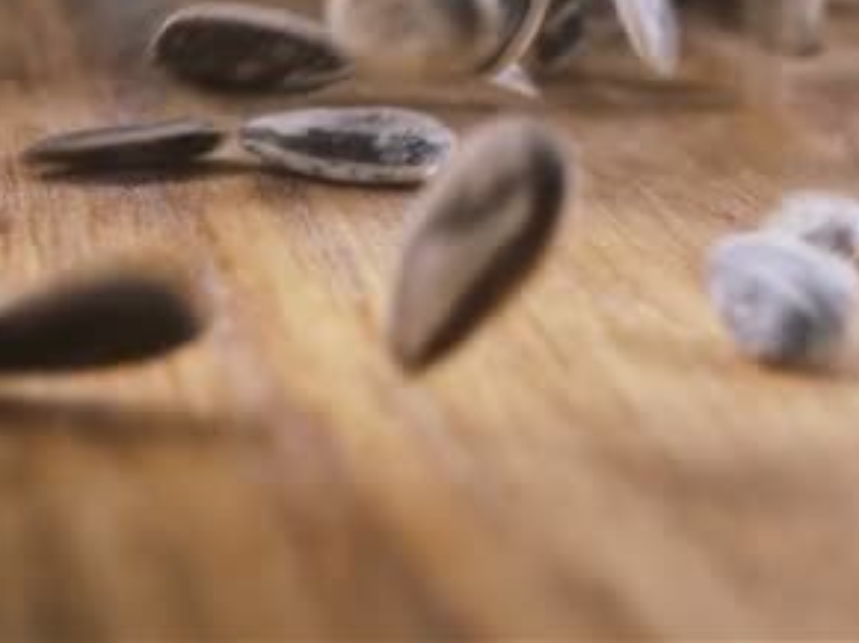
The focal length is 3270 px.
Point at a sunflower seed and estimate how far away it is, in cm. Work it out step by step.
Pixel: (475, 238)
Edge pixels: (398, 362), (540, 128)
Size in the image = √((540 - 398)² + (362 - 128)²) = 274 px
Actual size ≈ 1.3 cm
Distance from the camera = focal length · actual size / size in the image = 3270 · 1.3 / 274 = 15.5 cm
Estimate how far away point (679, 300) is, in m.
0.167
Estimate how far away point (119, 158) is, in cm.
18.6
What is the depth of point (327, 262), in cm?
17.1
